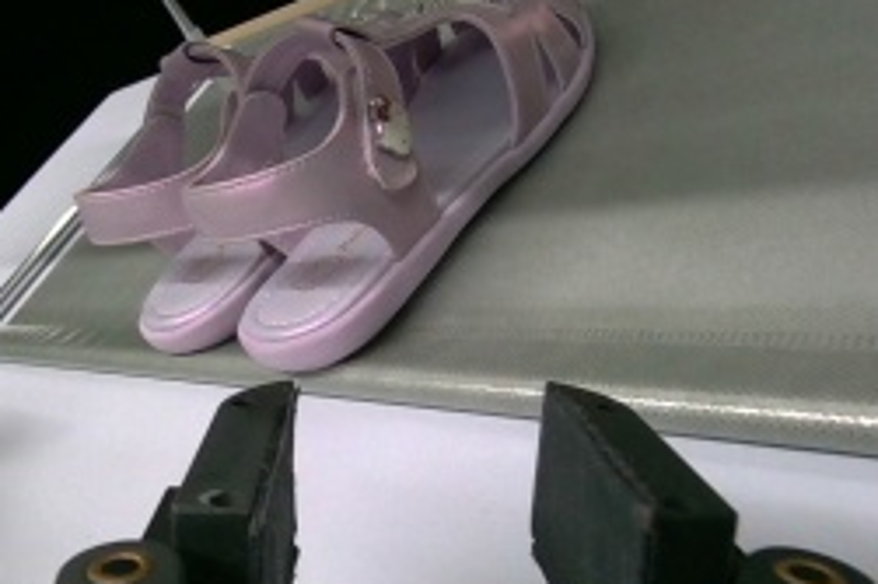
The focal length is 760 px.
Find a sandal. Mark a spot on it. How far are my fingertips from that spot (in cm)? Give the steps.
Where the fingertips would meet: pixel (401, 443), depth ≈ 11.2 cm
Sandal: pixel (459, 78), depth ≈ 27.9 cm
Ahead = object depth - fingertip depth = 27.9 - 11.2 = 16.7 cm
Right of the fingertips ≈ 3.5 cm
Down from the fingertips ≈ -12.2 cm
Total distance = sqrt(ahead^2 + right^2 + down^2) = sqrt(16.7^2 + 3.5^2 + (-12.2)^2) = 21.0 cm
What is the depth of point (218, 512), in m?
0.067
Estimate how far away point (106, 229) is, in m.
0.245
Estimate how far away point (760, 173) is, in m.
0.186
